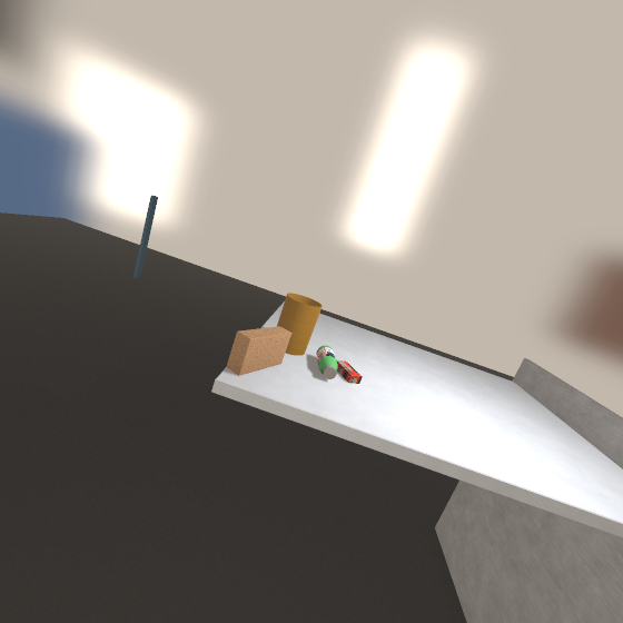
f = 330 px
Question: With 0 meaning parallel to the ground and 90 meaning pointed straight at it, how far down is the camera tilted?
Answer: 13 degrees

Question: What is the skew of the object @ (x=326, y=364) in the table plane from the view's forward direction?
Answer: 8 degrees

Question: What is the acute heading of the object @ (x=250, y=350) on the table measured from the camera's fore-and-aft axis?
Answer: 28 degrees

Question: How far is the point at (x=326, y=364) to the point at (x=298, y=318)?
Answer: 13.5cm

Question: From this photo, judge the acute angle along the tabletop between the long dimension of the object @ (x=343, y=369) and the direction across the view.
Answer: 64 degrees

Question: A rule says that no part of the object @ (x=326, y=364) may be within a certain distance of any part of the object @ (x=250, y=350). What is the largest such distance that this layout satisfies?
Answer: 8.8cm

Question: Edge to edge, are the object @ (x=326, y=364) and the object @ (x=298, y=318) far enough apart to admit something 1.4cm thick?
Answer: yes

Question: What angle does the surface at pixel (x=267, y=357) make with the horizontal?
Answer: 90 degrees

